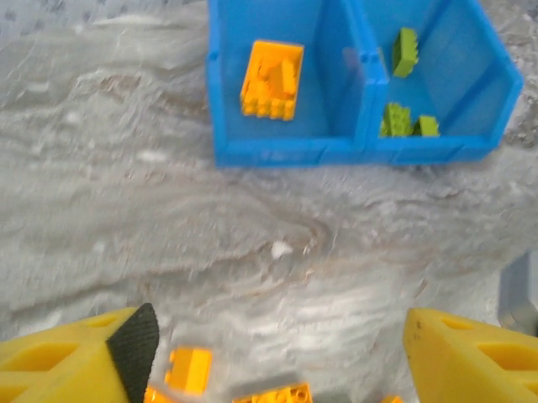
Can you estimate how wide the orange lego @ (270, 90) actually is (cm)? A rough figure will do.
7
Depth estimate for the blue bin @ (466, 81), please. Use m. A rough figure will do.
0.38
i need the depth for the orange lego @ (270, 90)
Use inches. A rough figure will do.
16
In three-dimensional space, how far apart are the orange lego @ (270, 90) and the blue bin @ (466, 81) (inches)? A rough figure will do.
9
